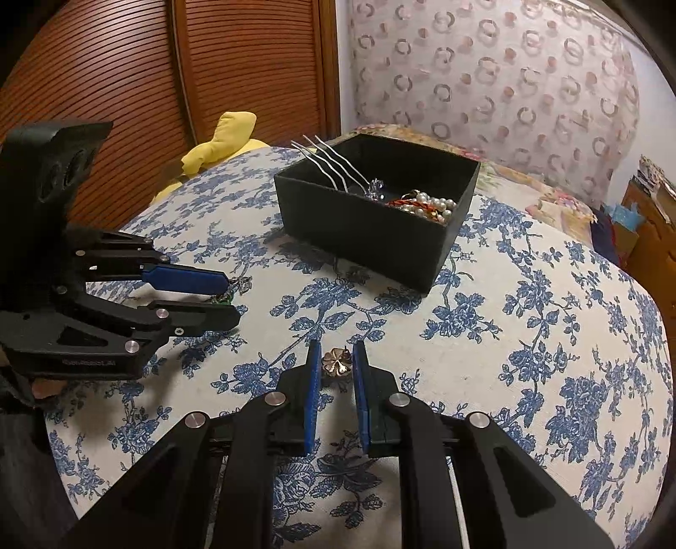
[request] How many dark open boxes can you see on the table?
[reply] one
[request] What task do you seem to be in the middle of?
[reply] sorting jewelry
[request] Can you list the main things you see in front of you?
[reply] dark open box, jewelry, floral tablecloth, grippers, curtain, yellow cloth-like item
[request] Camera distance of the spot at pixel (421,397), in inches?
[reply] About 4.8 in from the camera.
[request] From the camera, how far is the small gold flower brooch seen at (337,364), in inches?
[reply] It's about 5.1 in away.
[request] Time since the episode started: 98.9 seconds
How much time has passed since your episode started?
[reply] 98.9 seconds
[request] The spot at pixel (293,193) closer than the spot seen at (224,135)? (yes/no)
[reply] yes
